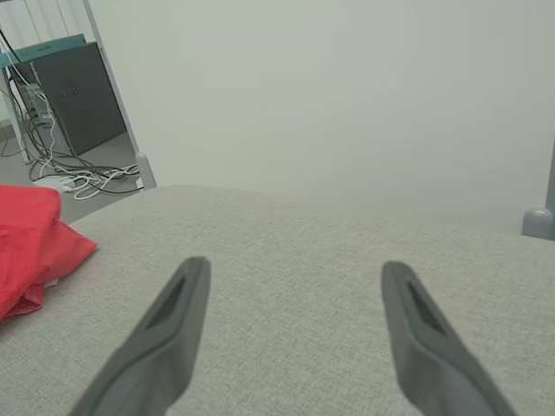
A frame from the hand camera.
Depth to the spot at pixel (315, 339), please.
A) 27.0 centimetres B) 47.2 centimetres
A) 27.0 centimetres
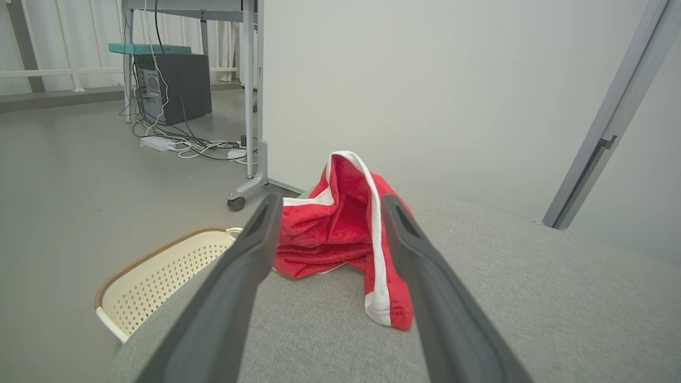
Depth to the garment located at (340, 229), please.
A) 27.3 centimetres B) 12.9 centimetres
A) 27.3 centimetres
